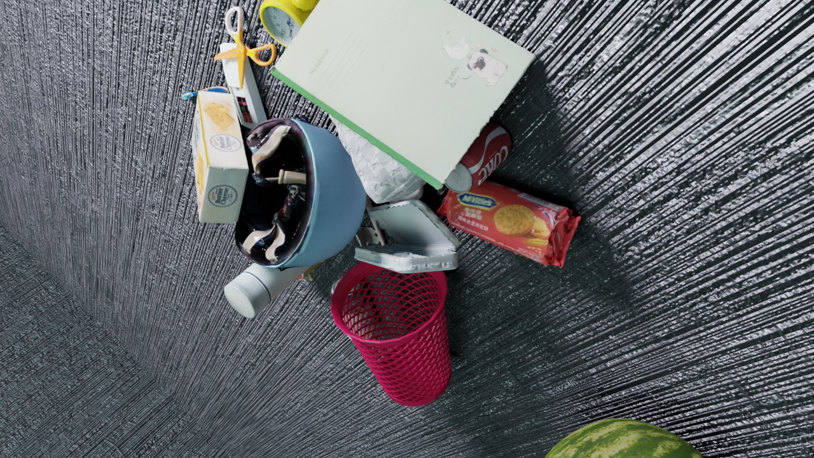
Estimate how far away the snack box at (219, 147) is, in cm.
90.3
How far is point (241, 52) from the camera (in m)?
0.886
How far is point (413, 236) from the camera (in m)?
0.794
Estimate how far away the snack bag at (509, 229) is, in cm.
74.2
